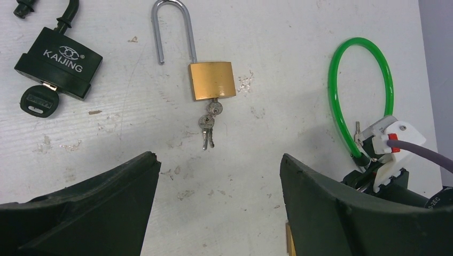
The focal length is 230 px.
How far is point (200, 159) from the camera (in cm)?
29.8
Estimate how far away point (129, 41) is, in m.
0.260
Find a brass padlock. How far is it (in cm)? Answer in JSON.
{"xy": [211, 74], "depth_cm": 28.7}
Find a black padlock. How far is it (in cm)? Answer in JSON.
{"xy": [59, 63], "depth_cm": 20.9}
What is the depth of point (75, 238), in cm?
6.9
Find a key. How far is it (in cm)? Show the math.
Position in the image: (207, 121)
Edges: (206, 114), (206, 149)
Apparent size = 149 − 114 = 35 px
Actual size ≈ 4.5 cm
Distance = focal length × actual size / apparent size = 230 × 4.5 / 35 = 29.6 cm
